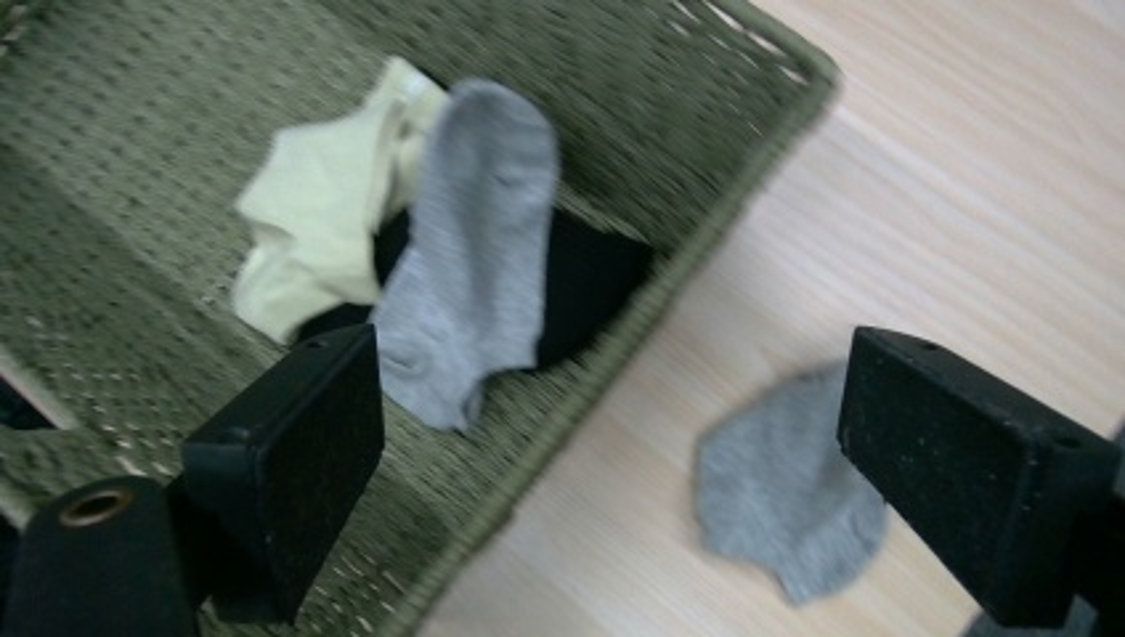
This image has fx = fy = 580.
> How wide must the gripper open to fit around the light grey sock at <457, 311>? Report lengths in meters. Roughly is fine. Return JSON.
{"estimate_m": 0.06}
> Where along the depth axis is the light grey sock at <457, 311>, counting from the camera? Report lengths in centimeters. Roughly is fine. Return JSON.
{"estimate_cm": 25}
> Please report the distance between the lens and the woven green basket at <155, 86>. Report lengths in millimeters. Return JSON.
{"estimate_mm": 313}
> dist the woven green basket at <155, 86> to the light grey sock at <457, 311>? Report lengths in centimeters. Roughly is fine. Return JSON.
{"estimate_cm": 23}
